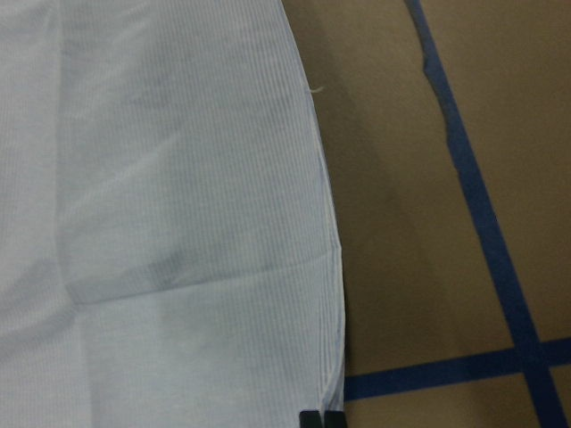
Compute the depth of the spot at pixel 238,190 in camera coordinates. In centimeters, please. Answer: 21.6
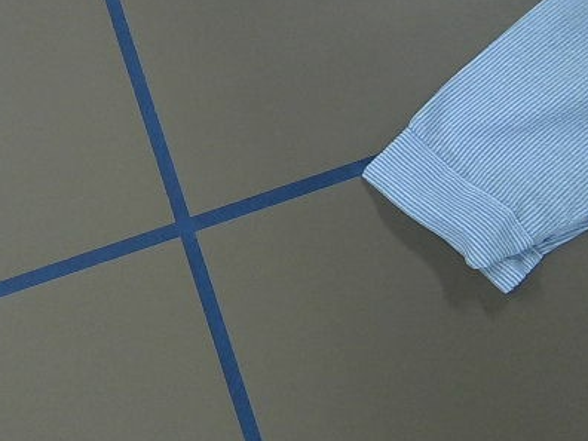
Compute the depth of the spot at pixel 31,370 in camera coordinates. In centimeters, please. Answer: 42.7
